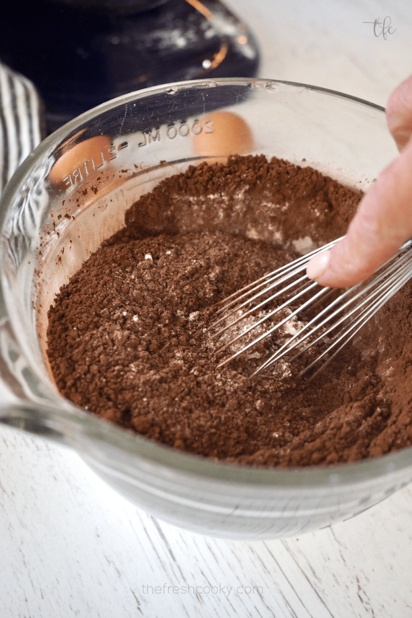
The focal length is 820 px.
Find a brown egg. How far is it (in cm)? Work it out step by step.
Pixel: (80, 160)
Edge pixels: (50, 181), (110, 139)
Apparent span = √((110 − 50)² + (181 − 139)²) = 73 px
Actual span ≈ 5.4 cm
Depth = focal length × actual span / apparent span = 820 × 5.4 / 73 = 60.7 cm
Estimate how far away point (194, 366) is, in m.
0.544
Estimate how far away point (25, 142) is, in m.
0.788
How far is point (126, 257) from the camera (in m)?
0.607
